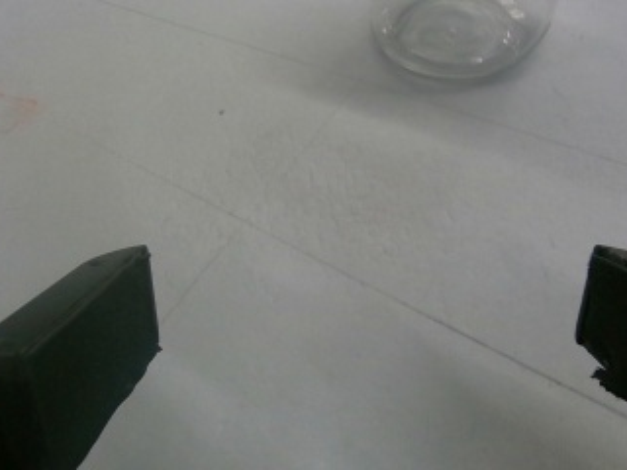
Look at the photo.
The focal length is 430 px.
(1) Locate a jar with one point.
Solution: <463, 34>
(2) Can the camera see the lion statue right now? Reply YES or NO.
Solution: NO
